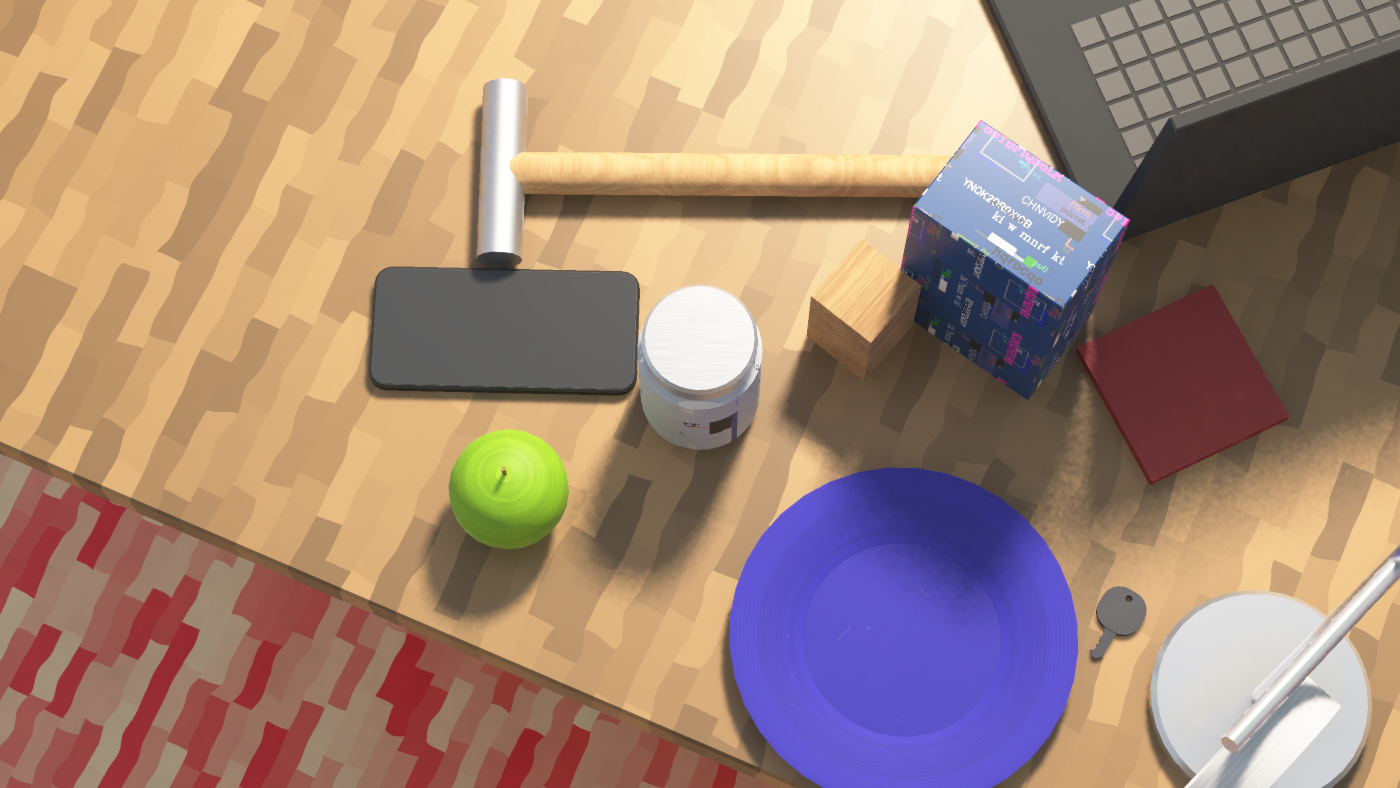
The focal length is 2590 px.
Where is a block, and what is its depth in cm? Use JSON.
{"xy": [862, 309], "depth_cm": 145.4}
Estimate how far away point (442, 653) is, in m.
2.370
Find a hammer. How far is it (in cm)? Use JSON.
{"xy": [656, 174], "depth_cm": 152.6}
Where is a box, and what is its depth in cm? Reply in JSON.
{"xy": [1008, 258], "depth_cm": 136.8}
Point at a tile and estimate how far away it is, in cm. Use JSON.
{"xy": [1181, 384], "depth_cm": 150.2}
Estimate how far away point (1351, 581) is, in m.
1.474
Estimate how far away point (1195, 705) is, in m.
1.438
